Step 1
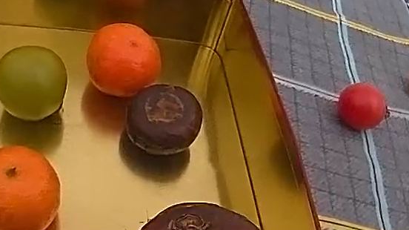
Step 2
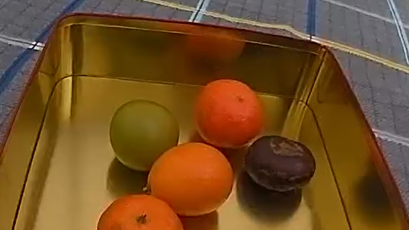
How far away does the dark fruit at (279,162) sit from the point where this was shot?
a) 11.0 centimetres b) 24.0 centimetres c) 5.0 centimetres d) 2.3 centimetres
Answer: b)
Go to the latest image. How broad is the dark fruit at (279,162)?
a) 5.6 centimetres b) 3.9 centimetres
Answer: b)
